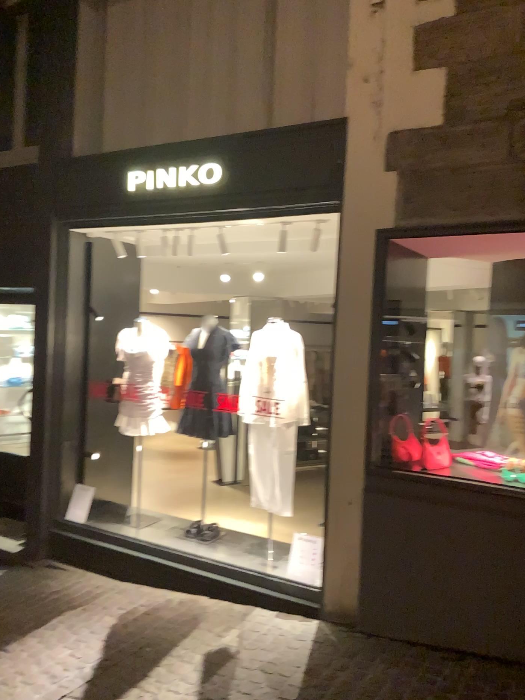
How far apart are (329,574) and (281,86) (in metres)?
3.29

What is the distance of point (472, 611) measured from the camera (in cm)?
323

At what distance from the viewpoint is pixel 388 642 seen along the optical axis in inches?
134

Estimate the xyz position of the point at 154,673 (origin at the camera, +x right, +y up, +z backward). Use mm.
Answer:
(-567, -1696, -3179)

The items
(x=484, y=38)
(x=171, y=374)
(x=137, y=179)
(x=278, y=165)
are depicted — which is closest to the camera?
(x=484, y=38)

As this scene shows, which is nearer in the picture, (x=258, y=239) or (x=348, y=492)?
(x=348, y=492)

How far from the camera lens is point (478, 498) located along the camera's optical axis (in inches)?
128

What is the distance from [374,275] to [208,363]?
1.66 meters

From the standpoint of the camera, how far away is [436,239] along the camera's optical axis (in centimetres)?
339

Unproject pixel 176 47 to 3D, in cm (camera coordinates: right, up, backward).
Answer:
(-68, 240, -474)

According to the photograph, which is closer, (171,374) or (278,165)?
(278,165)

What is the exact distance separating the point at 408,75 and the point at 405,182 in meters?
0.62

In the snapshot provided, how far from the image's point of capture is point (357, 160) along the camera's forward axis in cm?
363

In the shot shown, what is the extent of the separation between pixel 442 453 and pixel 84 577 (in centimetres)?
281

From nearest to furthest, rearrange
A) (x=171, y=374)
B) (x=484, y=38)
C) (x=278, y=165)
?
(x=484, y=38), (x=278, y=165), (x=171, y=374)

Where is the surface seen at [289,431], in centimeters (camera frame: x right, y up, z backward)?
(20, -60, -450)

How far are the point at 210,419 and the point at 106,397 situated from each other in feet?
3.09

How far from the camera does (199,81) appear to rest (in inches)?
181

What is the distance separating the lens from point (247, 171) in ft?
13.1

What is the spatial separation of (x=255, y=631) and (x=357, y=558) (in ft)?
2.45

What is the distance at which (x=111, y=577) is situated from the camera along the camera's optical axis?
4.53 m

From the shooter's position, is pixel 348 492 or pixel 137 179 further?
pixel 137 179

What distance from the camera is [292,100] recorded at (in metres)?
4.20
